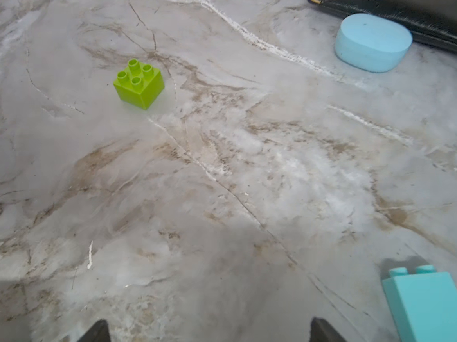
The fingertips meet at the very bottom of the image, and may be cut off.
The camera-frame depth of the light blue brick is 14.2 centimeters.
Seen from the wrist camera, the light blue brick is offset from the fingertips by 11.9 centimeters right.
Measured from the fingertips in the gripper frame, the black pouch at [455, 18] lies 20.7 centimeters right, 10.6 centimeters up and 20.0 centimeters forward.
